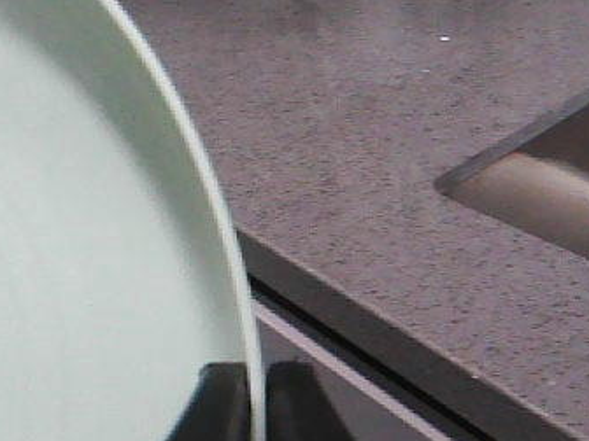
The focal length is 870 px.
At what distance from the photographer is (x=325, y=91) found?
73.5 centimetres

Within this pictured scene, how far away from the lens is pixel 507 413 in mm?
431

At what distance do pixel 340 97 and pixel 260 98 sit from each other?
0.071 metres

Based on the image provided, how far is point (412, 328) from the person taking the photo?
47.4cm

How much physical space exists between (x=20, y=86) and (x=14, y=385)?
2.18 inches

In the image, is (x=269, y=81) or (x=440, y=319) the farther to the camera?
(x=269, y=81)

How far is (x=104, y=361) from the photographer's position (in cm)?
15.5

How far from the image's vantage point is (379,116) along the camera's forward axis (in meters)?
0.685

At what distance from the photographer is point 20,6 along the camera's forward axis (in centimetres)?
15.7

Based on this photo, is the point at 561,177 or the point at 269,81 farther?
the point at 269,81

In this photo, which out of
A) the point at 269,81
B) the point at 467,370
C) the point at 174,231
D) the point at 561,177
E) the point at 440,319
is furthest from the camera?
the point at 269,81

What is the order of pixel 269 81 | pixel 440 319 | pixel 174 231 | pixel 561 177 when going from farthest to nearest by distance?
pixel 269 81
pixel 561 177
pixel 440 319
pixel 174 231

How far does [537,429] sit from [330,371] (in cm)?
16.2

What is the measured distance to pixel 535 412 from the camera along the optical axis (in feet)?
1.362

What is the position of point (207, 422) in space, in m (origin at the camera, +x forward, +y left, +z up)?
(0.096, 0.010, -0.023)

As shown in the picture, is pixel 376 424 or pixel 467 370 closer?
pixel 467 370

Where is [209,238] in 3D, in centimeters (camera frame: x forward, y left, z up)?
(14.1, 1.4, -0.3)

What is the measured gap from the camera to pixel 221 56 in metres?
0.835

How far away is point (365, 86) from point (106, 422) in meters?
0.605

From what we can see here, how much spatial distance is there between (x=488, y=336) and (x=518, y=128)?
229 millimetres

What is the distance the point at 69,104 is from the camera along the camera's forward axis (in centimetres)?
16.0

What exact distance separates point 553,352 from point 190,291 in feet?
1.096

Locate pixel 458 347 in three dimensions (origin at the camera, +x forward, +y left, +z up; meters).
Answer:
(0.456, -0.085, -0.066)
